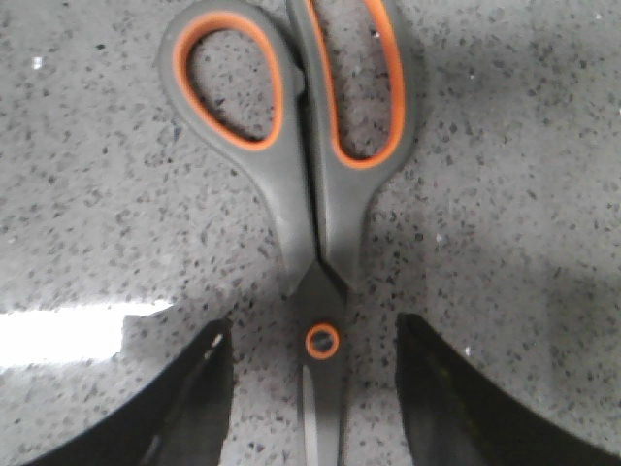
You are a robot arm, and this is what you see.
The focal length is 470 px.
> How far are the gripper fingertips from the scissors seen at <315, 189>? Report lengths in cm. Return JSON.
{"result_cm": 5.7}
